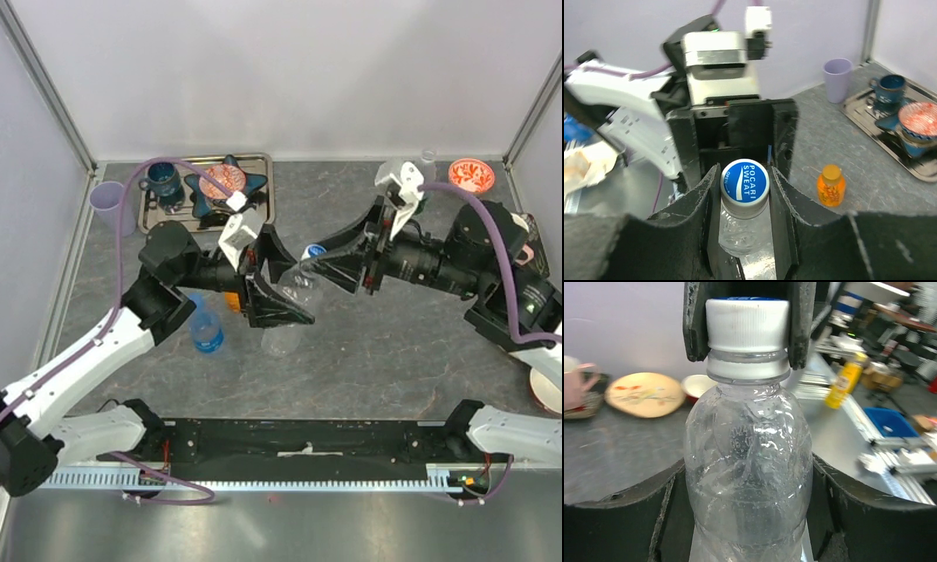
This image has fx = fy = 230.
Query: How far from the camera would you say point column 897, row 176 is? Answer in a sentence.
Result: The picture puts point column 897, row 176 at a depth of 56.5 centimeters.
Query: I need to know which is nearer the camera, the small orange bottle at pixel column 832, row 185 or point column 832, row 14. Answer in a sentence.
Result: Comparing the small orange bottle at pixel column 832, row 185 and point column 832, row 14, the smaller distance from the camera belongs to the small orange bottle at pixel column 832, row 185.
Query: Which has the larger distance to the camera, point column 581, row 148 or point column 877, row 117? Answer in a sentence.
Result: Comparing how far point column 581, row 148 and point column 877, row 117 are from the camera, the farther is point column 581, row 148.
